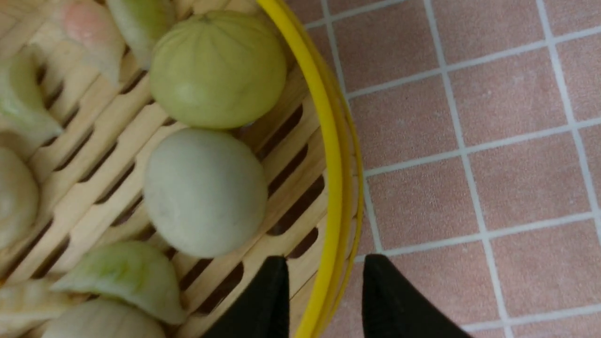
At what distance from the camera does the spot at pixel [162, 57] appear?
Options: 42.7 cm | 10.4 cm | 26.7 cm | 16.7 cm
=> 16.7 cm
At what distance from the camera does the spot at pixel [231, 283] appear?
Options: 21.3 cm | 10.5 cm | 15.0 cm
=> 21.3 cm
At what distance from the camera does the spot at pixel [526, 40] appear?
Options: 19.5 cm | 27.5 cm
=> 19.5 cm
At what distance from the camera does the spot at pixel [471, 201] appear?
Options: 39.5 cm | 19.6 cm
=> 19.6 cm
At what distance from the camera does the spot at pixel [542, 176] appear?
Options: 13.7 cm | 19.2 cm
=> 19.2 cm
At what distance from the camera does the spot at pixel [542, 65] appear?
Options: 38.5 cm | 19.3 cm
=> 19.3 cm
